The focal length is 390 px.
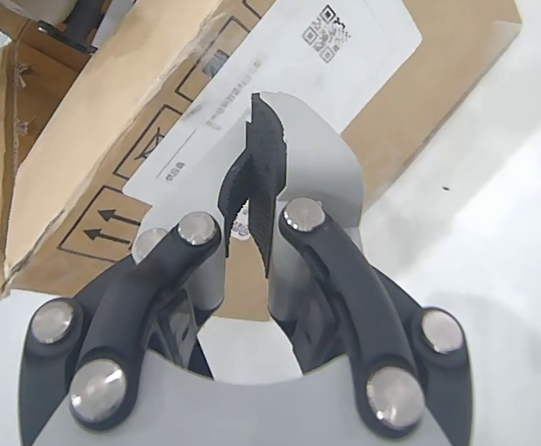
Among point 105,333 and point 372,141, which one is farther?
point 372,141

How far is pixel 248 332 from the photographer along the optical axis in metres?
0.25

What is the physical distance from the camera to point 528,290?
177mm

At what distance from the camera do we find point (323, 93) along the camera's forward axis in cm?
15.7

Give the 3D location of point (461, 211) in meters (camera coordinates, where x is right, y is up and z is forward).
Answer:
(0.097, 0.005, 0.204)

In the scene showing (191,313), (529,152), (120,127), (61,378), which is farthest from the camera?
(529,152)

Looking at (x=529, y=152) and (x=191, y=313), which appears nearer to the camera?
(x=191, y=313)

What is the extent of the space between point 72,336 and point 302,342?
0.158ft

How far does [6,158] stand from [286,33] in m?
0.17

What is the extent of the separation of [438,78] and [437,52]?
16 millimetres

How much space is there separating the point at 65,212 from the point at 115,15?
0.14 meters

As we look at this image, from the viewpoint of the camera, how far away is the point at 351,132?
0.589 ft

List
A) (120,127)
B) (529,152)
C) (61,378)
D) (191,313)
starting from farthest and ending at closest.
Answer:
(529,152), (120,127), (191,313), (61,378)

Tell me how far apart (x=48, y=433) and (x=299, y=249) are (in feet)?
0.17

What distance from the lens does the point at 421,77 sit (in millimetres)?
179

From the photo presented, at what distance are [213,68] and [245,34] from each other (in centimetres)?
1.6

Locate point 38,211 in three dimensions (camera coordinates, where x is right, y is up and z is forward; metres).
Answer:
(-0.094, 0.004, 0.158)

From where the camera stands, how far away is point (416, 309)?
78 mm

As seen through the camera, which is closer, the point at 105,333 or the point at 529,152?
the point at 105,333

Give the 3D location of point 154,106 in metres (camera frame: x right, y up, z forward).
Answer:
(-0.041, 0.039, 0.130)

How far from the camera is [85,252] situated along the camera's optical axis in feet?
0.53

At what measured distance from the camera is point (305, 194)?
0.318 feet

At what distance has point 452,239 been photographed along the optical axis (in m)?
0.20
